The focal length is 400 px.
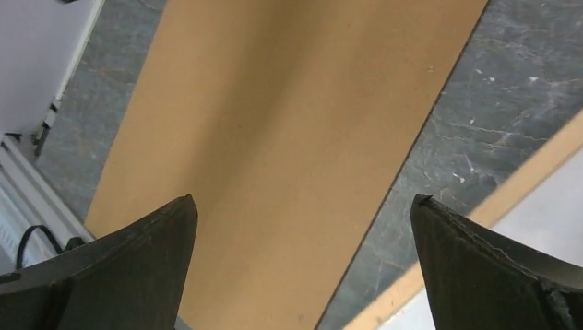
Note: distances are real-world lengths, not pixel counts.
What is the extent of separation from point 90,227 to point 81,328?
0.453 meters

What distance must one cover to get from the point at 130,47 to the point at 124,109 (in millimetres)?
71

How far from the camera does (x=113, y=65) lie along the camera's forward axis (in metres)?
0.474

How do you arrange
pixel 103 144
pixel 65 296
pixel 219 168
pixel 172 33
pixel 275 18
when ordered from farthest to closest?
1. pixel 103 144
2. pixel 172 33
3. pixel 219 168
4. pixel 275 18
5. pixel 65 296

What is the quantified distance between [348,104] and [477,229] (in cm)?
23.1

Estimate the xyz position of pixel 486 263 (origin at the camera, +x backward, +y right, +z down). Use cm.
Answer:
(-8.6, 4.3, 2.2)

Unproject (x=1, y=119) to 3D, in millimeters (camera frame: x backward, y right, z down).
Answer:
(-572, -407, -64)

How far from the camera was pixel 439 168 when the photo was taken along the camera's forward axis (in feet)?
0.964

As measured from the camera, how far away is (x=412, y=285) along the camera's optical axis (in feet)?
0.950

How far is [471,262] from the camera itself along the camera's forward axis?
0.093 m

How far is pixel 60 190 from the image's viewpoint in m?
0.516

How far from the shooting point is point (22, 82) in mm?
562

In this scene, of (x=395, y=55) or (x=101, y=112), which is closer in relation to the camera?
(x=395, y=55)

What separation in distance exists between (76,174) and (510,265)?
1.719ft

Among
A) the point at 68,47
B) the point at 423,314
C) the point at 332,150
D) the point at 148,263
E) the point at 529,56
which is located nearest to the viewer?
the point at 148,263

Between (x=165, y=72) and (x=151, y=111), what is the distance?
4.5cm

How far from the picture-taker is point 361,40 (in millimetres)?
321

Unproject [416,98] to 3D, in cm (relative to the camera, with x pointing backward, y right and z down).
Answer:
(-29.9, 9.6, -5.1)

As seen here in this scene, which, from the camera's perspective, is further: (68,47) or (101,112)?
(68,47)

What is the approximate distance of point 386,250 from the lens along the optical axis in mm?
312

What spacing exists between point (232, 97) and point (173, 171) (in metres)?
0.104

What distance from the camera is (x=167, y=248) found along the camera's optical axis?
0.389ft

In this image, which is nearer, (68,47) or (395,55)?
(395,55)
